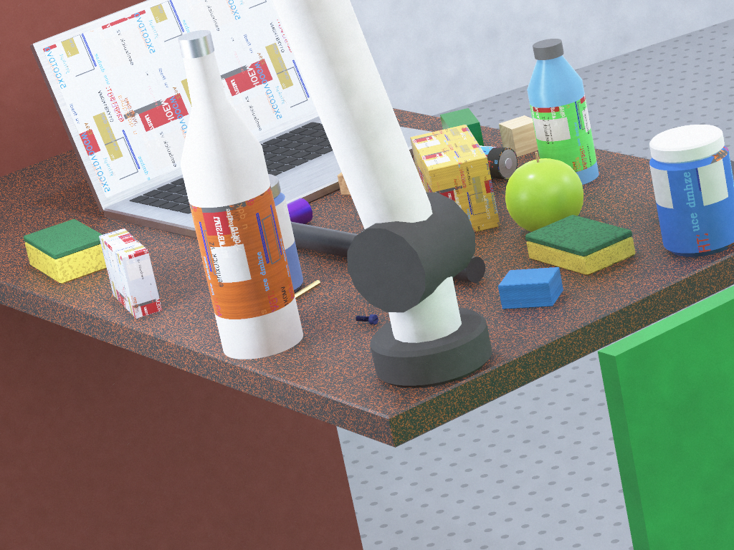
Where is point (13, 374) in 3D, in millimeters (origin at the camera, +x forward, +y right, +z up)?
(3342, -424, -119)

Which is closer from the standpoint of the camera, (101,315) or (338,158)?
(338,158)

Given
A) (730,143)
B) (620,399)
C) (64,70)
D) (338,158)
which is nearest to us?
(620,399)

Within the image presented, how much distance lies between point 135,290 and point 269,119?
1.693 feet

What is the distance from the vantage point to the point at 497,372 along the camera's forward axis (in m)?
2.432

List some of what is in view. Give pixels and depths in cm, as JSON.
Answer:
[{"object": "box", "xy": [130, 273], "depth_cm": 271.2}, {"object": "bolt", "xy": [369, 319], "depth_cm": 258.0}]

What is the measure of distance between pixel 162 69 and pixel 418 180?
2.564ft

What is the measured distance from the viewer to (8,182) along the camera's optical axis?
128.34 inches

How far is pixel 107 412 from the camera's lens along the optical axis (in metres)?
3.429

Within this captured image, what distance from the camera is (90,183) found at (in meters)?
3.049

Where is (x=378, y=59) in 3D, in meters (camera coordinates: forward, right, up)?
(5.951, 0.024, 0.461)

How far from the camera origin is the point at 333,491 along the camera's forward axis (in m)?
3.654

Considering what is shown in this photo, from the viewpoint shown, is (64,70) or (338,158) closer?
(338,158)

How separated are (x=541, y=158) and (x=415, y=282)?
50.8 centimetres

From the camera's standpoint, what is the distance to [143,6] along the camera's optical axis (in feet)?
10.228

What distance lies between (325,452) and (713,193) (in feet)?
3.867

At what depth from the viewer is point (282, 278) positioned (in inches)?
100.51

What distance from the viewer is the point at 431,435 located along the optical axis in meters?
4.397
